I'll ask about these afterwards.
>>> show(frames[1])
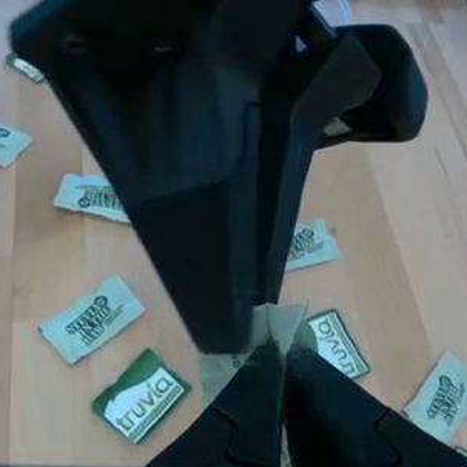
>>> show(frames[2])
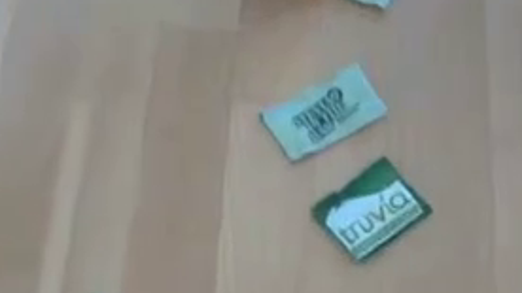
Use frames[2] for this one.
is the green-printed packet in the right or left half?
right
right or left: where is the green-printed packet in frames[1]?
left
